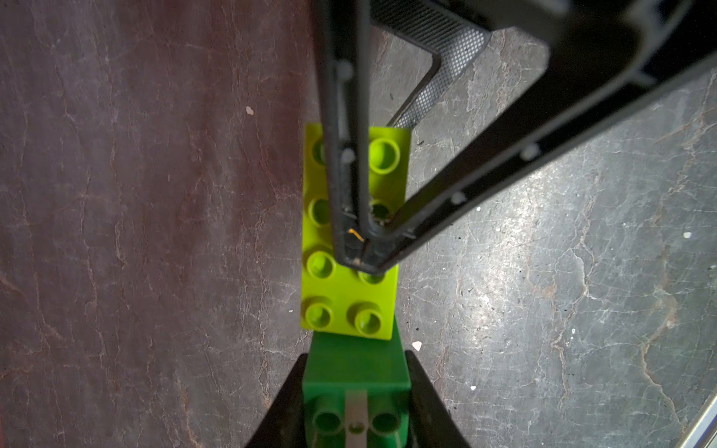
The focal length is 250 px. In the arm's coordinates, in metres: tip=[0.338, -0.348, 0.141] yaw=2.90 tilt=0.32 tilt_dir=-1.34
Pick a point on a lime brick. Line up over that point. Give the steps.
Lime brick: pixel (349, 287)
Going straight down, the gripper lands at: (356, 364)
Offset right in the image ≈ -0.001 m
Offset up in the image ≈ 0.034 m
Image right, in the arm's axes = (cos(yaw), sin(yaw)) = (cos(2.90), sin(2.90)) = (-0.971, 0.239)
Image up, in the arm's axes = (-sin(yaw), cos(yaw)) = (-0.239, -0.971)
Move = offset right × image right + offset up × image up = -0.001 × (-0.971, 0.239) + 0.034 × (-0.239, -0.971) = (-0.007, -0.033) m
Goal = tip + move = (0.338, -0.348) + (-0.007, -0.033) = (0.331, -0.381) m
Distance to move = √((-0.007)² + (-0.033)²) = 0.034 m
Lined up to begin with (within 0.02 m)? 0.034 ≥ 0.02, so no
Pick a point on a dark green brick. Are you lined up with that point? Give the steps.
Dark green brick: pixel (357, 365)
Going straight down, the gripper lands at: (356, 364)
Offset right in the image ≈ 0.003 m
Offset up in the image ≈ 0.013 m
Image right, in the arm's axes = (cos(yaw), sin(yaw)) = (cos(2.90), sin(2.90)) = (-0.971, 0.239)
Image up, in the arm's axes = (-sin(yaw), cos(yaw)) = (-0.239, -0.971)
Move = offset right × image right + offset up × image up = 0.003 × (-0.971, 0.239) + 0.013 × (-0.239, -0.971) = (-0.006, -0.012) m
Goal = tip + move = (0.338, -0.348) + (-0.006, -0.012) = (0.332, -0.360) m
Distance to move = √((-0.006)² + (-0.012)²) = 0.013 m
Lined up (within 0.02 m)? 0.013 < 0.02, so yes
